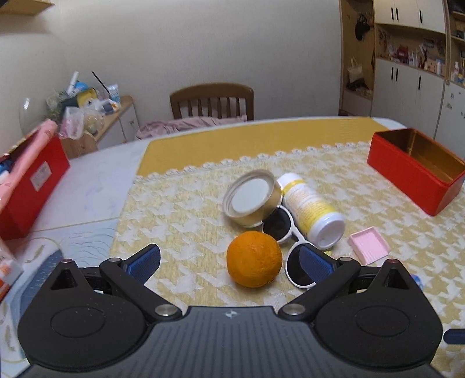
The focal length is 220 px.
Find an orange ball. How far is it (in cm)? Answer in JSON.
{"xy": [254, 256], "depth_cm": 18.1}
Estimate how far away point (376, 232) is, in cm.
22.6
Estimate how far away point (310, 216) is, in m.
0.211
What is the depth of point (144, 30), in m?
0.803
